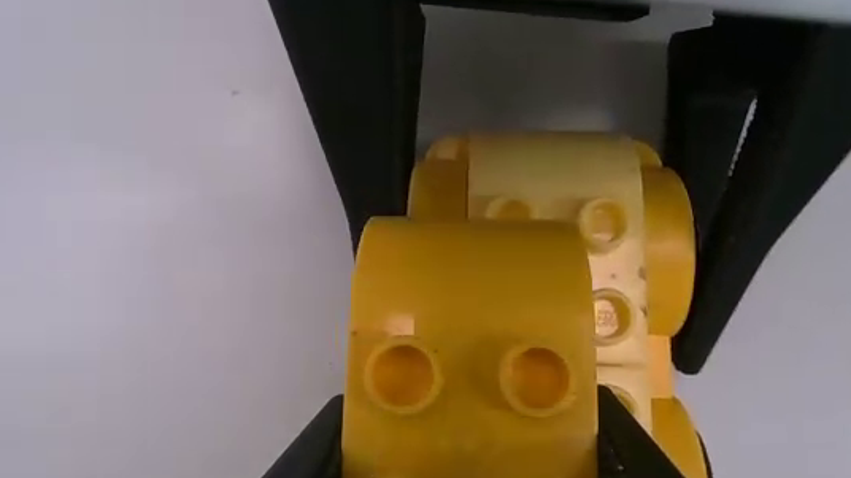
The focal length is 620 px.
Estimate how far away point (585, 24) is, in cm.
16.6
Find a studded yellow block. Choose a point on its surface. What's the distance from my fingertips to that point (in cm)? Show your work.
Where the fingertips would meet: pixel (469, 426), depth ≈ 9.5 cm
Studded yellow block: pixel (472, 402), depth ≈ 7.6 cm
Forward = object depth - fingertip depth = 7.6 - 9.5 = -1.9 cm
Right of the fingertips ≈ 0.0 cm
Down from the fingertips ≈ -1.0 cm
Distance = √(forward² + right² + down²) = √((-1.9)² + 0.0² + (-1.0)²) = 2.1 cm
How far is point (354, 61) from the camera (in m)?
0.096
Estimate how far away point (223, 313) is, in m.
0.145
